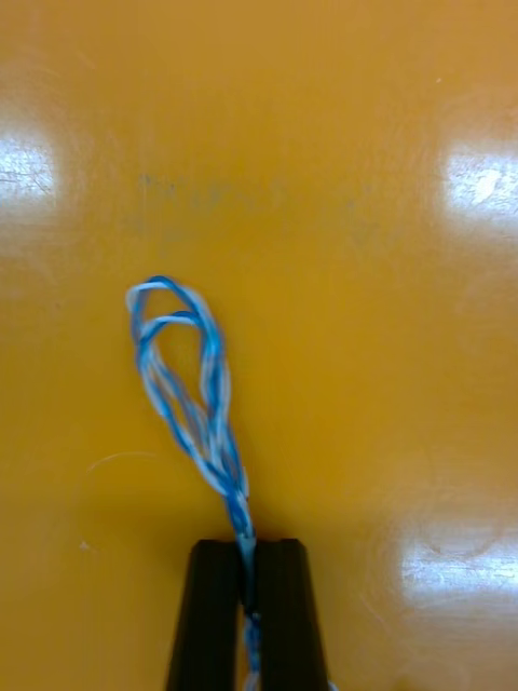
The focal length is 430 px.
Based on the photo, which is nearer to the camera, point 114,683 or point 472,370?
point 472,370

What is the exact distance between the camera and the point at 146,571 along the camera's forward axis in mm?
102

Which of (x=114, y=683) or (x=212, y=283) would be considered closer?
(x=212, y=283)

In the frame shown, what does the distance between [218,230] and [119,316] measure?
27 millimetres

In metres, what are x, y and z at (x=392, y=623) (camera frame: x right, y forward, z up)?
(0.036, 0.106, -0.070)

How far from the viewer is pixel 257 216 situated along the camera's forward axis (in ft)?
0.27

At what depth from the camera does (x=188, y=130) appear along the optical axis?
78mm

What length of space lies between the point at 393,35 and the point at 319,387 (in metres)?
0.07

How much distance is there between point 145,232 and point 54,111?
0.03 meters

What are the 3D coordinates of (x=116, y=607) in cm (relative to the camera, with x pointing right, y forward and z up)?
(-3.3, 10.4, -6.5)

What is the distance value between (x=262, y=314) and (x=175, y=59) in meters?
0.05

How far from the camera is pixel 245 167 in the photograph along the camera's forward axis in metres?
0.08

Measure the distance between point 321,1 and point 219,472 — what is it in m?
0.09

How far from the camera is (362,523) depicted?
0.10m

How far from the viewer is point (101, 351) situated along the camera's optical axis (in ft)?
0.29

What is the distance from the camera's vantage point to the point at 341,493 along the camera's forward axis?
0.10 m

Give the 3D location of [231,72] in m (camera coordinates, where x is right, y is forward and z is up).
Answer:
(-0.003, 0.076, 0.049)

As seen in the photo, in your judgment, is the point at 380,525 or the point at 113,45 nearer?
the point at 113,45

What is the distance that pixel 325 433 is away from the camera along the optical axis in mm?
93

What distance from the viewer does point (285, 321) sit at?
3.42 inches

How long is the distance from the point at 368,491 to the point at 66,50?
106mm
